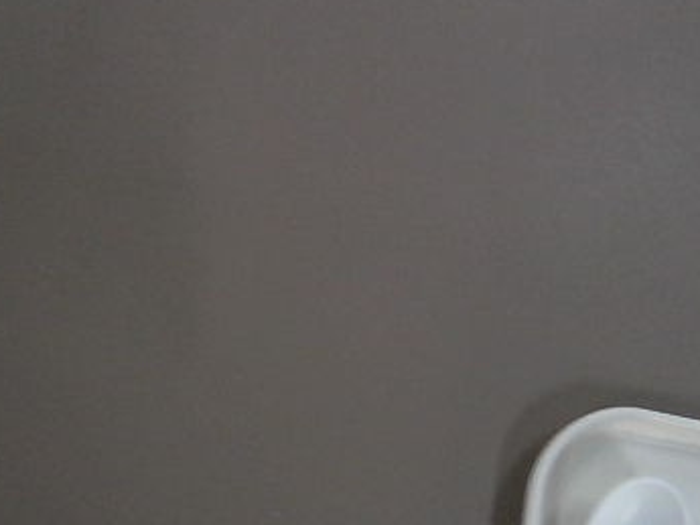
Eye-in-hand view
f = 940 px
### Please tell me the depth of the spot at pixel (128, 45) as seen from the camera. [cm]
about 31.2 centimetres

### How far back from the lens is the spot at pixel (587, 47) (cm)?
about 34.1 centimetres

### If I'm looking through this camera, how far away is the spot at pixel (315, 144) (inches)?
about 12.5 inches

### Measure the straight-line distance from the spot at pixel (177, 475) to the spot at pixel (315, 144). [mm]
about 117 millimetres

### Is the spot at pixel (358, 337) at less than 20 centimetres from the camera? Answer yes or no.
no

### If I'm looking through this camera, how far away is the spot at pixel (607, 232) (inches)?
about 13.0 inches

